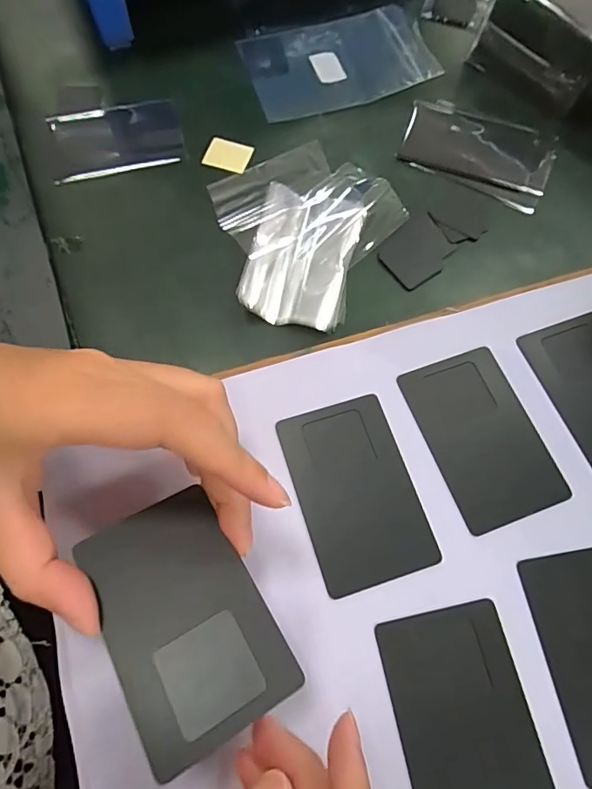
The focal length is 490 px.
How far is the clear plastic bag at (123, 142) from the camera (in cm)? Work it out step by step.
Opposite edges: (53, 151), (181, 129)
Physical size ≈ 8.8 cm
Size in the image = √((181 - 53)² + (151 - 129)²) = 130 px
Depth = focal length × physical size / size in the image = 490 × 8.8 / 130 = 33.2 cm
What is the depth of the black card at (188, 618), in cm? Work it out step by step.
Opposite edges: (125, 519), (233, 737)
Physical size ≈ 8.7 cm
Size in the image = √((233 - 125)² + (737 - 519)²) = 243 px
Depth = focal length × physical size / size in the image = 490 × 8.7 / 243 = 17.5 cm
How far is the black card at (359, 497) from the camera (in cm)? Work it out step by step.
Opposite edges: (328, 407), (387, 581)
Physical size ≈ 8.7 cm
Size in the image = √((387 - 328)² + (581 - 407)²) = 184 px
Depth = focal length × physical size / size in the image = 490 × 8.7 / 184 = 23.2 cm
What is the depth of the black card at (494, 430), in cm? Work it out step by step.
Opposite edges: (445, 360), (522, 518)
Physical size ≈ 8.7 cm
Size in the image = √((522 - 445)² + (518 - 360)²) = 176 px
Depth = focal length × physical size / size in the image = 490 × 8.7 / 176 = 24.2 cm
